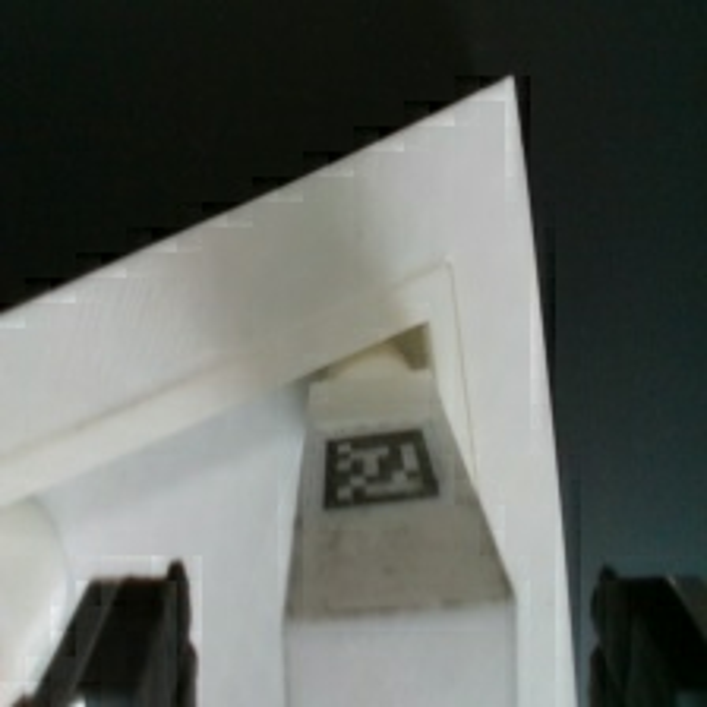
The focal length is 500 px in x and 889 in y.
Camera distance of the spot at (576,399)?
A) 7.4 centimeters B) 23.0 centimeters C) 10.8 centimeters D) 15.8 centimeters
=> D)
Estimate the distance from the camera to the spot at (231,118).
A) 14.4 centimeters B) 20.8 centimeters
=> A)
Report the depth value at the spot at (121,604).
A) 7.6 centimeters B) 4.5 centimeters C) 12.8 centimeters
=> A)
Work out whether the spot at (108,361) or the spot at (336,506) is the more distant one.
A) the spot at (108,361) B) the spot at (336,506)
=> A)
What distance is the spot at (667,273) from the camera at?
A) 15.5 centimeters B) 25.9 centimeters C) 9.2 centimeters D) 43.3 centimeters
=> A)
